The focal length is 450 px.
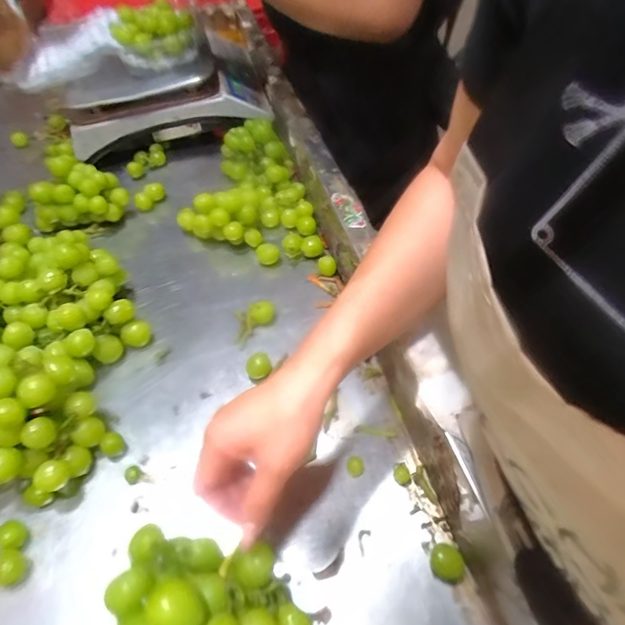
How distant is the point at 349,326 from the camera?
0.316m

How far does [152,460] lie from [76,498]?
0.071m

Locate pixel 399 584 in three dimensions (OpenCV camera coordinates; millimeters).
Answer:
(67, 206, 354)

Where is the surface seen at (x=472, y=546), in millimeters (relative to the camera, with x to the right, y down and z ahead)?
(116, 170, 336)

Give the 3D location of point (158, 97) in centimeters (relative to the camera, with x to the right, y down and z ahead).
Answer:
(-24.2, -33.7, 67.9)

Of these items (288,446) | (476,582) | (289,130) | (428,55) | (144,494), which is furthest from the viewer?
(428,55)

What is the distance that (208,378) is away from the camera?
1.601 feet

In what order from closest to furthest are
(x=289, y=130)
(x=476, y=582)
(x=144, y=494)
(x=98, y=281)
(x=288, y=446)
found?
(x=288, y=446) → (x=476, y=582) → (x=144, y=494) → (x=98, y=281) → (x=289, y=130)

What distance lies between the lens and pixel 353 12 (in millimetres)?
505

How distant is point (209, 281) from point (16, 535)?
1.016 ft

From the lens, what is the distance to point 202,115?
700 millimetres

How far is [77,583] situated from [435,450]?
307mm

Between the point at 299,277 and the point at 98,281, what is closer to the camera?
the point at 98,281

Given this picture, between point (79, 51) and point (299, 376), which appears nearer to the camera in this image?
point (299, 376)

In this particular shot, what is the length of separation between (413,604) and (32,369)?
0.356 meters

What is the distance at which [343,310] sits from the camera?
1.054ft

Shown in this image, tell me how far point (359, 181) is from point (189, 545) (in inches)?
25.84

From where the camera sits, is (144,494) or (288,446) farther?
(144,494)

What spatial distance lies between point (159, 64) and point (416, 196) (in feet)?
1.869

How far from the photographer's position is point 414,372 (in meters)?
0.375

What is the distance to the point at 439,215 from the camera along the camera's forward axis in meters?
0.326

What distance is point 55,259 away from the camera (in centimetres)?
46.2

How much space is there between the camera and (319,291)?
0.545m
